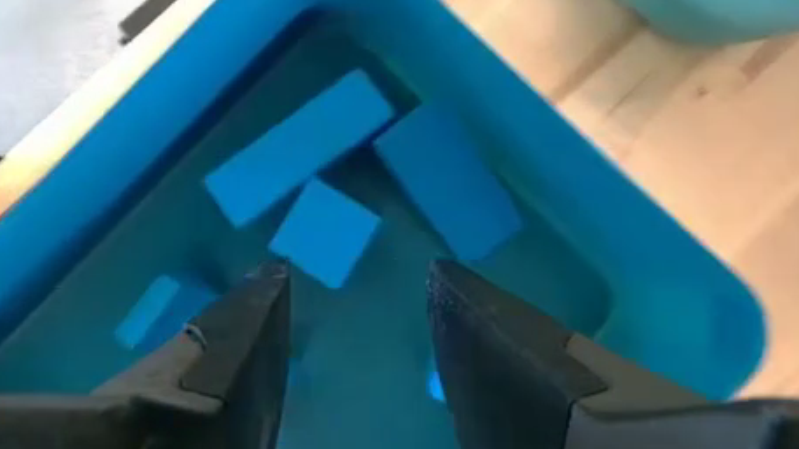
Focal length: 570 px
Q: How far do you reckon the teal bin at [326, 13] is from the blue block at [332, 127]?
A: Looks like 1.9 in.
